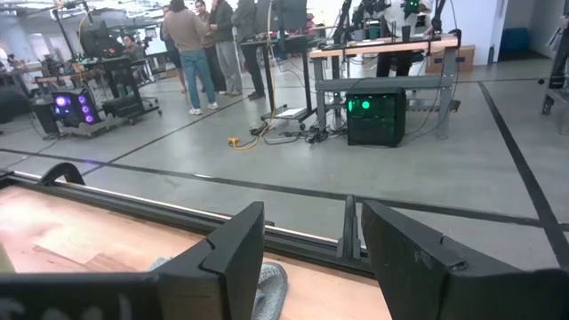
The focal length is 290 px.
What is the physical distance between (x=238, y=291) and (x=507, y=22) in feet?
24.258

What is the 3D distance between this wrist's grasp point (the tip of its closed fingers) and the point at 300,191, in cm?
203.3

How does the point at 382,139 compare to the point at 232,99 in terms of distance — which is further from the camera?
the point at 232,99

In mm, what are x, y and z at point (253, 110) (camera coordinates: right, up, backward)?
(-470, 759, -4282)

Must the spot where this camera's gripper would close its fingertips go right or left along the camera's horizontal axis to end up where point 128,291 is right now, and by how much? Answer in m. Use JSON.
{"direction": "left", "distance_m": 0.030}

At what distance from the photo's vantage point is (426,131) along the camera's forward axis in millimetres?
2874

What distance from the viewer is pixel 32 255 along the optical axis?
1.269 feet

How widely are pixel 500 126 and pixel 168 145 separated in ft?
11.592

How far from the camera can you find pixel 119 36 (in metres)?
4.458

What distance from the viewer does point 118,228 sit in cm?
42.2

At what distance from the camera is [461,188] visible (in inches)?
74.56

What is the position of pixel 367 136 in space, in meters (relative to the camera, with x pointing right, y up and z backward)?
(0.769, 0.237, -2.697)

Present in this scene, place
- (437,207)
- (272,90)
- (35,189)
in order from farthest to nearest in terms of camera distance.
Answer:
(272,90)
(437,207)
(35,189)

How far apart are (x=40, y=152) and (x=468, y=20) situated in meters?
7.133

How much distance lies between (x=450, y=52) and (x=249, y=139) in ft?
6.935

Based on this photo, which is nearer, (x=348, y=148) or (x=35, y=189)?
(x=35, y=189)

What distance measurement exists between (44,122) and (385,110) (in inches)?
194.95

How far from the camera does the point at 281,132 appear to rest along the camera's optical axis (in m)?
3.352

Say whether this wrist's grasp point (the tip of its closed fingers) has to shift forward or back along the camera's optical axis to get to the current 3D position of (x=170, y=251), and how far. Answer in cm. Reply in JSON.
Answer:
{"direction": "forward", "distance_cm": 25.2}

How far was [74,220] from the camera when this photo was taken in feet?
1.504

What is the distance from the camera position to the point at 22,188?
60.0cm

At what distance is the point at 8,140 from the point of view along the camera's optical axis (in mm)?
4499

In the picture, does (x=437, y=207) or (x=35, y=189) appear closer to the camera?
(x=35, y=189)

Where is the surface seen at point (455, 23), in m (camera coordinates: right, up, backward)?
(3.059, 2.486, -5.124)

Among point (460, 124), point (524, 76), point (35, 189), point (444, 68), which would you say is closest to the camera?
point (35, 189)

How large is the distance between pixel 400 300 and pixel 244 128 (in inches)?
143.40

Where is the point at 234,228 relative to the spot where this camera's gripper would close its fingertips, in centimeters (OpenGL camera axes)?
(-2.5, 0.0, 2.9)
